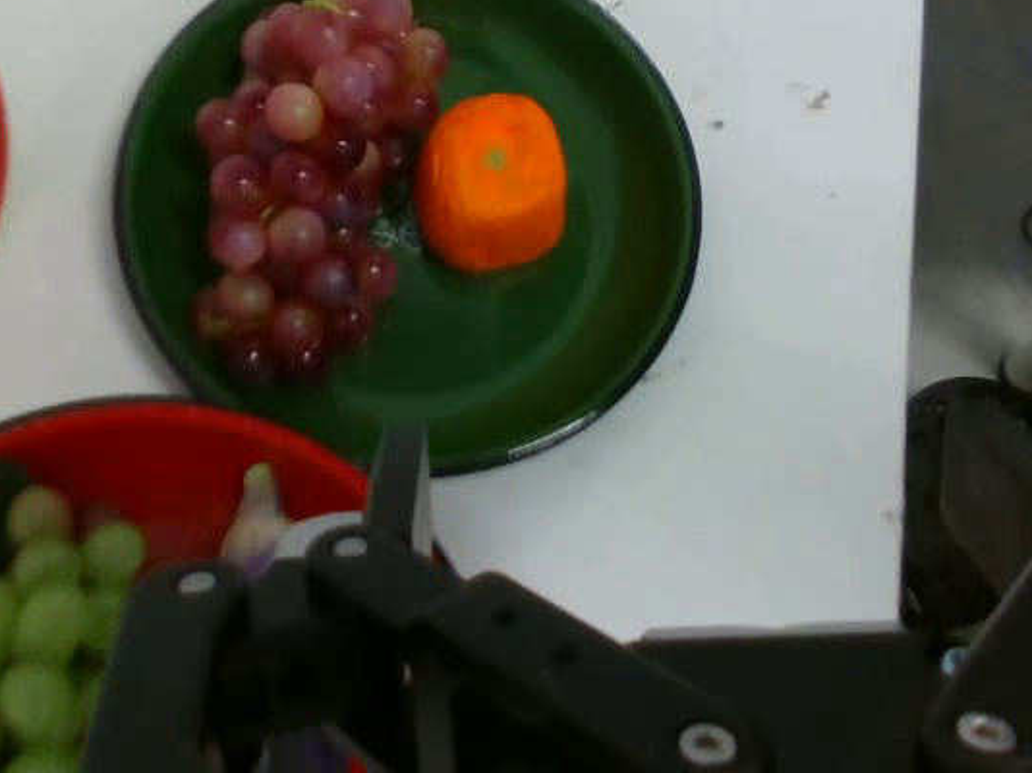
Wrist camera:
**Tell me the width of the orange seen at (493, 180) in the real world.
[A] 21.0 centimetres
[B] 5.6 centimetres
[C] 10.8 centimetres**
B

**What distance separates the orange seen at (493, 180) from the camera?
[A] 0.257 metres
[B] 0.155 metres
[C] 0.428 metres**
C

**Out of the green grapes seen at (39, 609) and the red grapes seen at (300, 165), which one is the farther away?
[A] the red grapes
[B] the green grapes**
A

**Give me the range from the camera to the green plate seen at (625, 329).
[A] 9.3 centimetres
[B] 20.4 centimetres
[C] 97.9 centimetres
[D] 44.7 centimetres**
D

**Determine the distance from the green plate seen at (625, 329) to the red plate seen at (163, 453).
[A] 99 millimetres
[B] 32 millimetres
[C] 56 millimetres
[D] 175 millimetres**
D

